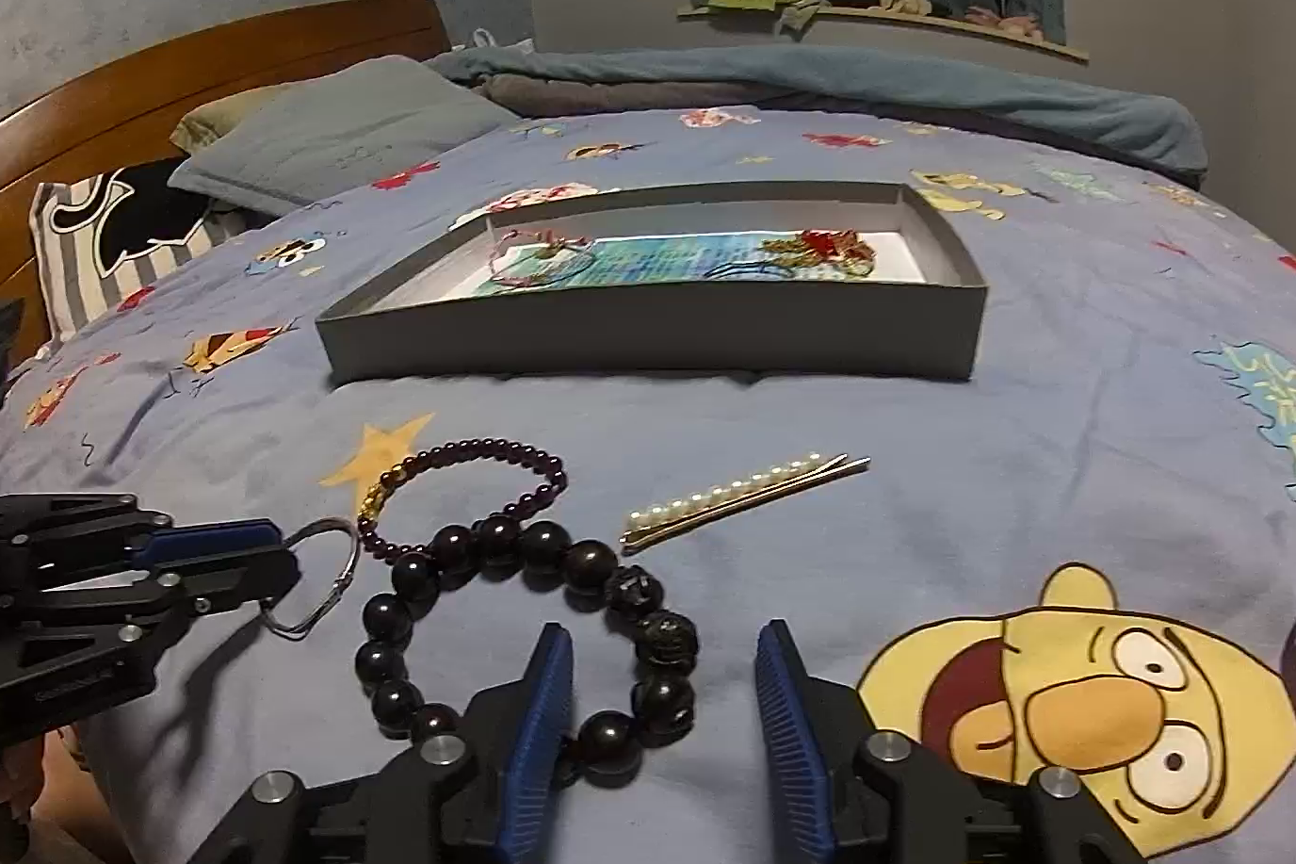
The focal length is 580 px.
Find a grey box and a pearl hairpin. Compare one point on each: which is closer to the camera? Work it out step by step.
Grey box: pixel (658, 344), depth ≈ 20.7 cm
Pearl hairpin: pixel (743, 490), depth ≈ 15.2 cm
Comparison: 15.2 < 20.7
Closer: pearl hairpin
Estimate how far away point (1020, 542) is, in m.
0.13
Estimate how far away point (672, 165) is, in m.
0.57
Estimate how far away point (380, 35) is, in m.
1.14
